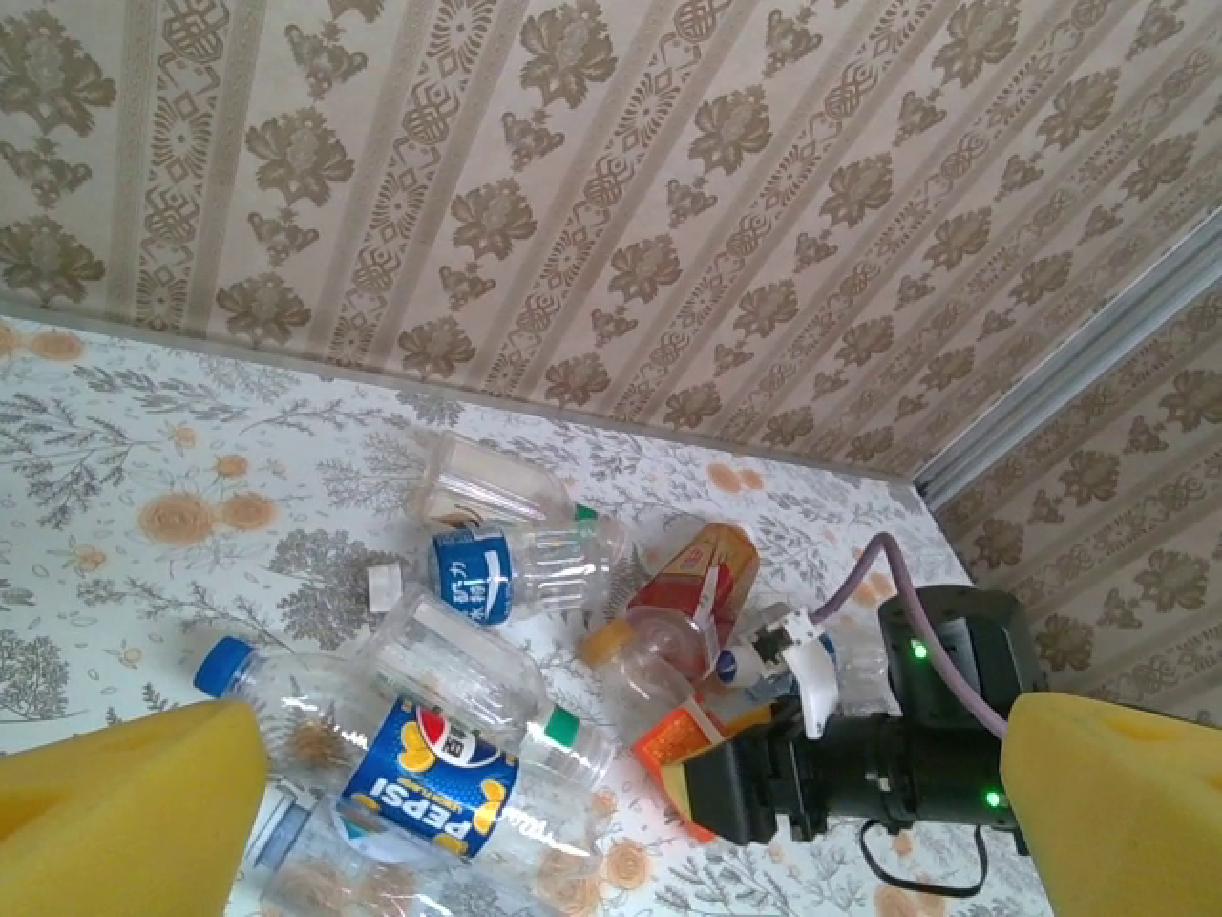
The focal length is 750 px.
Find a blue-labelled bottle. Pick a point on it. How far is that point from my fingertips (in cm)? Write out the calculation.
Where the fingertips would meet: pixel (631, 732), depth ≈ 9.4 cm
Blue-labelled bottle: pixel (363, 744), depth ≈ 37.8 cm
Forward = object depth - fingertip depth = 37.8 - 9.4 = 28.4 cm
Right of the fingertips ≈ -13.1 cm
Down from the fingertips ≈ 11.1 cm
Total distance = √(forward² + right² + down²) = √(28.4² + (-13.1)² + 11.1²) = 33.2 cm
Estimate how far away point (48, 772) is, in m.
0.072
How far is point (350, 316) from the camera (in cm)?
61.2
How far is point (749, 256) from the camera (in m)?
0.663
